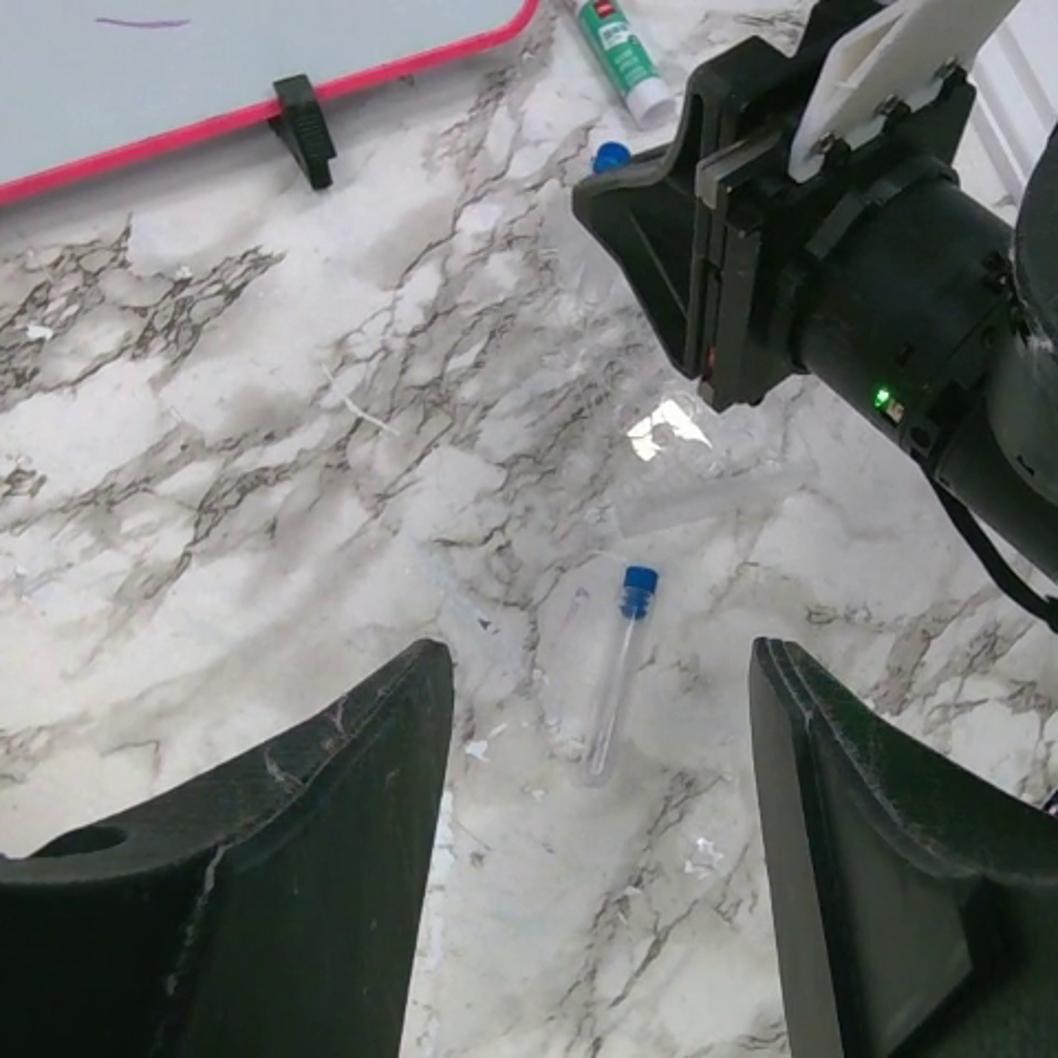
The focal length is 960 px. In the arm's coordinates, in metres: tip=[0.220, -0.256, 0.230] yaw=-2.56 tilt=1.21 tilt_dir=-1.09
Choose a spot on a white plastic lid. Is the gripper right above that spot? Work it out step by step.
White plastic lid: at (653, 100)
Going straight down, the gripper lands at: (483, 775)
Error right in the image ≈ 0.059 m
Error up in the image ≈ 0.292 m
Image right, in the arm's axes = (cos(yaw), sin(yaw)) = (cos(-2.56), sin(-2.56)) = (-0.836, -0.549)
Image up, in the arm's axes = (-sin(yaw), cos(yaw)) = (0.549, -0.836)
Move = error right * image right + error up * image up = 0.059 * (-0.836, -0.549) + 0.292 * (0.549, -0.836) = (0.111, -0.277) m
Target = tip + move = (0.220, -0.256) + (0.111, -0.277) = (0.331, -0.533) m
Length of the move = sqrt(0.111^2 + (-0.277)^2) = 0.298 m
Lined up (within 0.02 m)? 0.298 >= 0.02, so no
